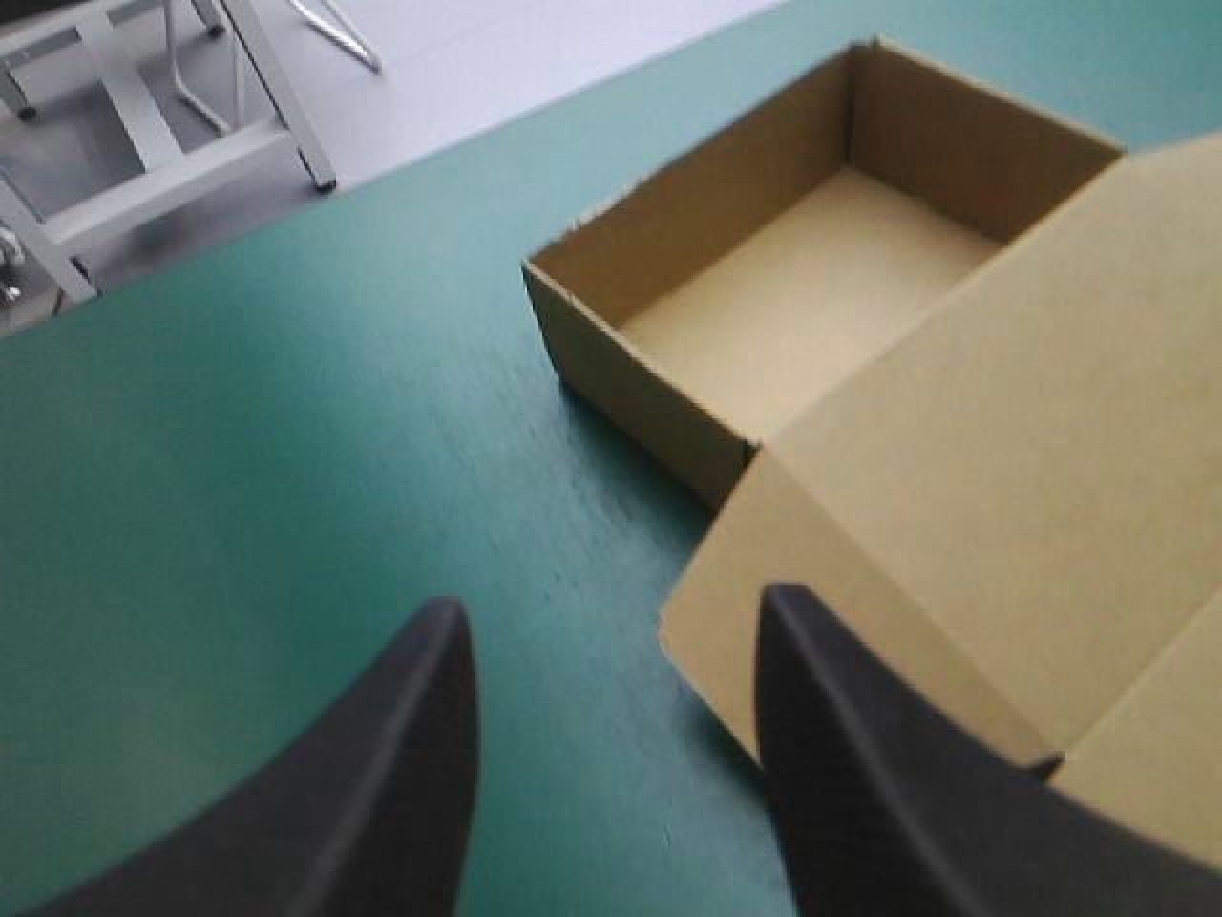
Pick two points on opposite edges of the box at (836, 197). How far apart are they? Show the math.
Actual size ≈ 29.8 cm
Edge pixels: (597, 405), (969, 82)
Size in the image = √((969 - 597)² + (405 - 82)²) = 493 px
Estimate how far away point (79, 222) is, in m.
2.06
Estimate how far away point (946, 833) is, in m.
0.07
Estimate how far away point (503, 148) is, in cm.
79.0
